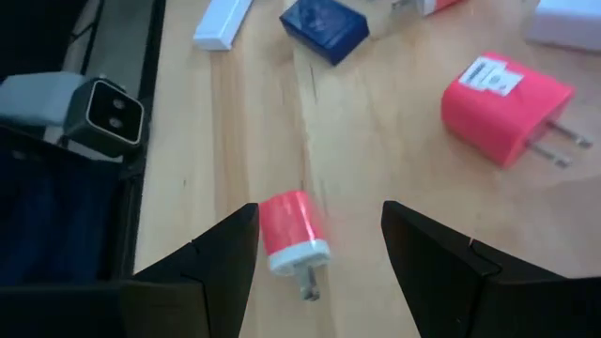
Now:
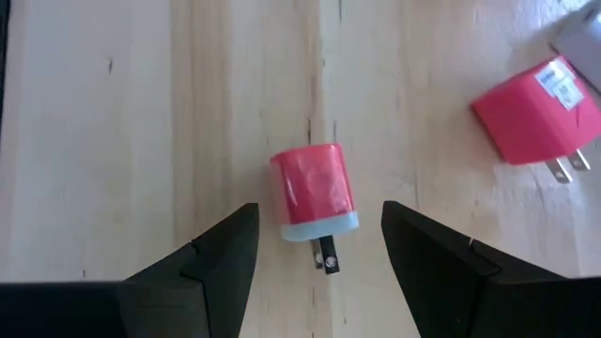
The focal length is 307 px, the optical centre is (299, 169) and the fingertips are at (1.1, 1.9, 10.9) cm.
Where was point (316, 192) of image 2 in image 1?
[287, 224]
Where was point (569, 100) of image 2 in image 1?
[504, 86]
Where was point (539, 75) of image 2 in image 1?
[463, 77]
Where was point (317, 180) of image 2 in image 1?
[291, 214]
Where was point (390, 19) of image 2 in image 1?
[355, 86]
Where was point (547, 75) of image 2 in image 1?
[472, 74]
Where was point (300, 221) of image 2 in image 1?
[277, 248]
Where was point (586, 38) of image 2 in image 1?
[544, 19]
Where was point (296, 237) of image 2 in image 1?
[277, 264]
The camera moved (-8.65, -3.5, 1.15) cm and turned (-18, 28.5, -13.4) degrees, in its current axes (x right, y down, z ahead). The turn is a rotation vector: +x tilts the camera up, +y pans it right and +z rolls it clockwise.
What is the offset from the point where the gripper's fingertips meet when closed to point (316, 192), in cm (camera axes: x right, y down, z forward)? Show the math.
In image 1: (287, 224)
Lens distortion: small
Without the rotation = (287, 224) rotated by (18, -28.5, 13.4) degrees = (114, 101)
Parallax in x = 114 - 316 = -202 px
Pixels from centre = 114 - 299 = -185 px
Depth = (focal length * move right - pixels from centre * move ahead) / parallax = (307 * (-8.65) - (-185) * 1.15) / (-202) = (-2655.55 - (-212.75)) / (-202) = -2442.8 / (-202) = 12.1 cm
Right of the camera = (x - centre x) * depth / focal length = (316 - 299) * 12.1 / 307 = 0.7 cm
Down from the camera = (y - centre y) * depth / focal length = (192 - 169) * 12.1 / 307 = 0.9 cm
From the fingertips = (right, down, depth) - fingertips = (0.7, 0.9, 12.1) - (1.1, 1.9, 10.9) = (-0.4, -1.0, 1.2) cm
Between the fingers? maybe
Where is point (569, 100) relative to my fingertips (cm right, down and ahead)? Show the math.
In image 1: (504, 86)
Lens distortion: small
Without the rotation = (504, 86) rotated by (18, -28.5, 13.4) degrees = (360, 28)
Parallax in x = 360 - 569 = -209 px
Pixels from centre = 360 - 299 = 61 px
Depth = (focal length * move right - pixels from centre * move ahead) / parallax = (307 * (-8.65) - 61 * 1.15) / (-209) = (-2655.55 - 70.15) / (-209) = -2725.7 / (-209) = 13.0 cm
Right of the camera ~ 11.6 cm
Down from the camera ~ -3.0 cm
From the fingertips = (right, down, depth) - fingertips = (11.6, -3.0, 13.0) - (1.1, 1.9, 10.9) = (10.5, -4.9, 2.1) cm
Between the fingers? no
